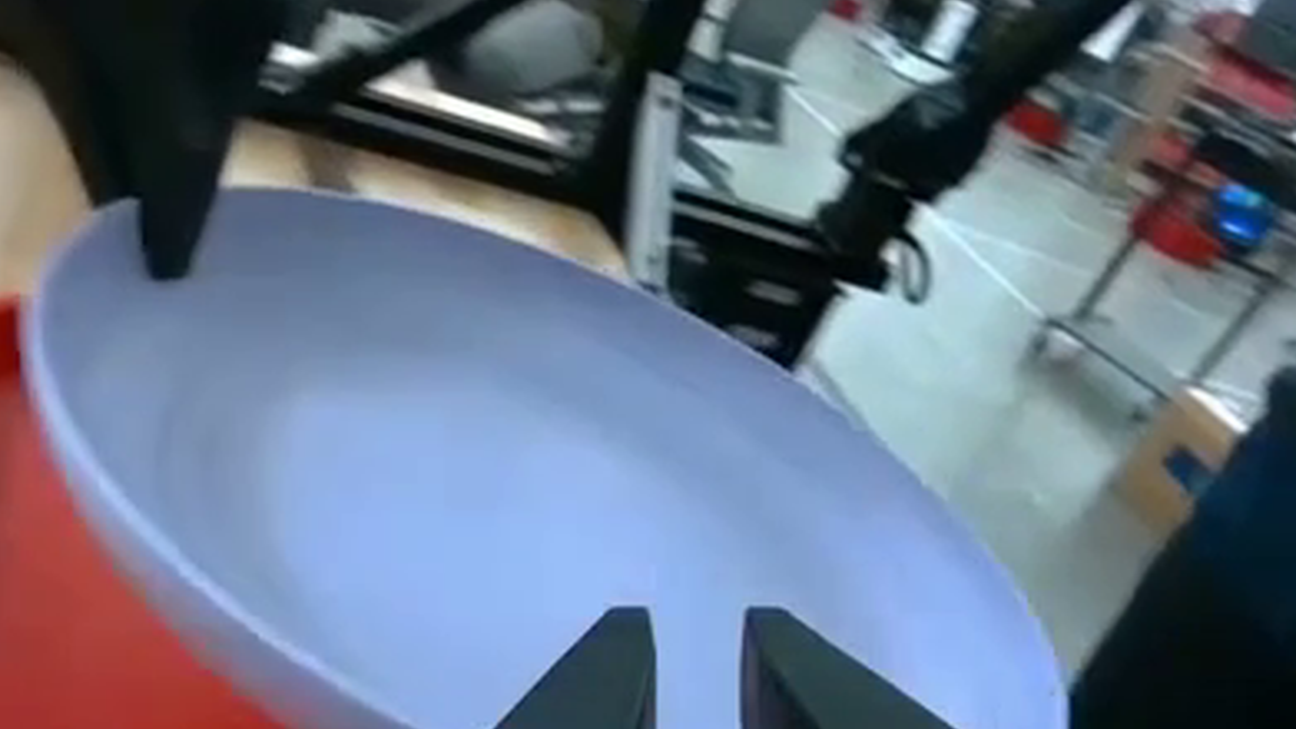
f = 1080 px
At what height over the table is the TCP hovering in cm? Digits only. 19.9
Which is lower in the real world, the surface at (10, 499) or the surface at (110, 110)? surface at (10, 499)
